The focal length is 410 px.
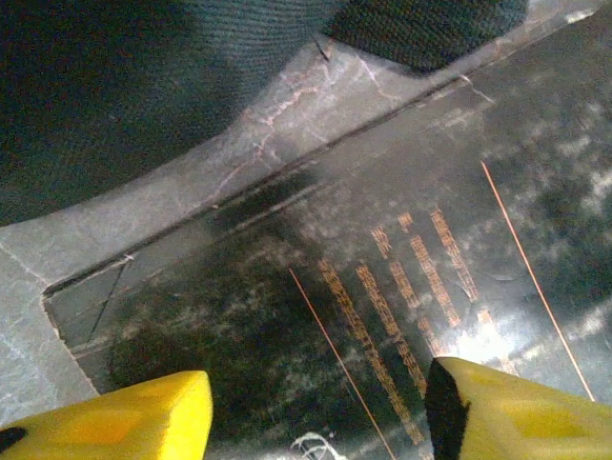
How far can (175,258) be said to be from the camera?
0.345 feet

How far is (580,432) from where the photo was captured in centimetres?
6.2

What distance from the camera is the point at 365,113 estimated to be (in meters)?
0.11

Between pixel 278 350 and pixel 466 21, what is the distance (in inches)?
3.70

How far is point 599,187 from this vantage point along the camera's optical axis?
0.10 m

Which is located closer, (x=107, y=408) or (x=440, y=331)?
(x=107, y=408)

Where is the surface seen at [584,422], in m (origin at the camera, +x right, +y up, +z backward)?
(0.043, -0.030, -0.062)

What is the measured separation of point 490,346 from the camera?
106mm

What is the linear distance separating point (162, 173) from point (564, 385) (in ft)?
0.39

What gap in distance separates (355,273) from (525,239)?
0.04m

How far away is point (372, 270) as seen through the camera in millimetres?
105

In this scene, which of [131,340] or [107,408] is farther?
[131,340]

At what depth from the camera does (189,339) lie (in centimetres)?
10.4

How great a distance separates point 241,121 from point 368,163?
35 mm

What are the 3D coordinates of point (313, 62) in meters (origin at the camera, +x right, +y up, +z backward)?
(0.002, 0.043, -0.105)

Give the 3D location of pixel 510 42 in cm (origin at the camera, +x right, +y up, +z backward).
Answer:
(5.6, 5.2, -11.2)

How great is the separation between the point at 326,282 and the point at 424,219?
0.097 ft

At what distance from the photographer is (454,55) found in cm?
10.5

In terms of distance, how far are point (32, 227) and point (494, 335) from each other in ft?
0.39

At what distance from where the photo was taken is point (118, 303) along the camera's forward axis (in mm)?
105
